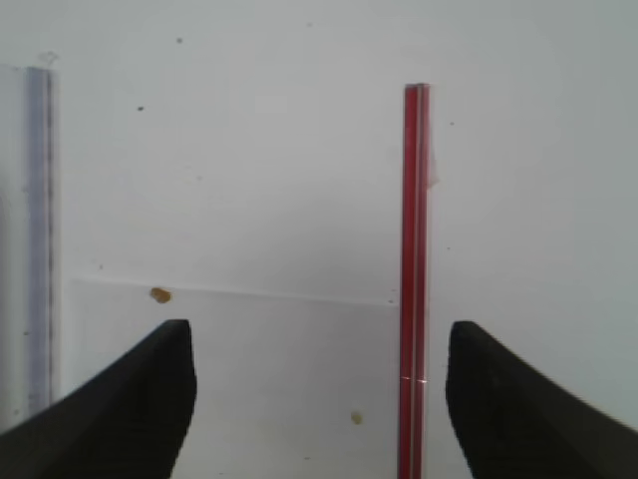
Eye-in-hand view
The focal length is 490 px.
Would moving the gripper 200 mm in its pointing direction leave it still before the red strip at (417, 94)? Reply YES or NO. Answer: NO.
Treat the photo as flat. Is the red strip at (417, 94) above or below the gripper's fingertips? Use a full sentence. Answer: In the photo, the red strip at (417, 94) is above the gripper's fingertips.
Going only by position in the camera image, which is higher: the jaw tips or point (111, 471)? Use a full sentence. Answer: The jaw tips are higher in the camera image.
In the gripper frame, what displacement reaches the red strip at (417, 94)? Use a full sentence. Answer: Shift 4.2 cm to the right, 4.9 cm up and 11.7 cm forward.
